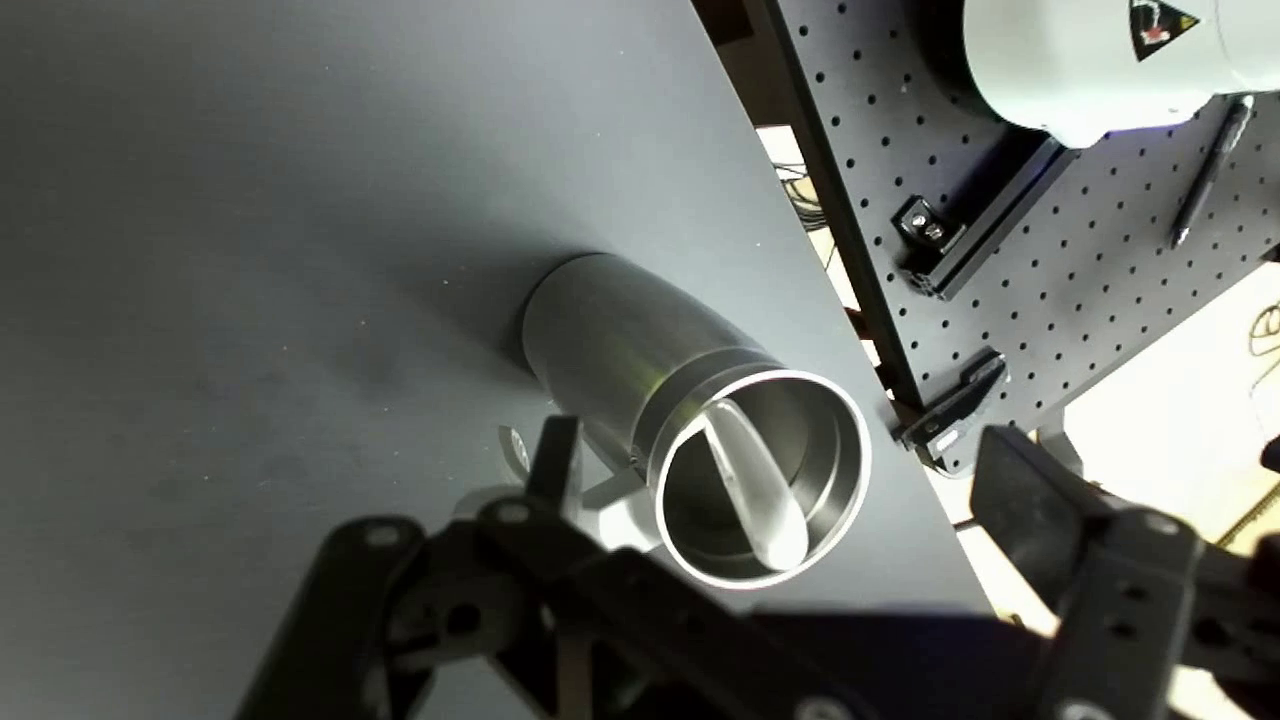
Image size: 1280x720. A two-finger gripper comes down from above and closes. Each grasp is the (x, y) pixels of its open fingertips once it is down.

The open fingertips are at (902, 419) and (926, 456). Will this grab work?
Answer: Yes

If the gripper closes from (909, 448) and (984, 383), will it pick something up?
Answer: No

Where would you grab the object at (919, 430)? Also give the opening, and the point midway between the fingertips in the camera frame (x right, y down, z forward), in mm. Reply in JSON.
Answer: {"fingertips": [[936, 373], [956, 455]], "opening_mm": 79, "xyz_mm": [238, 41, 575]}

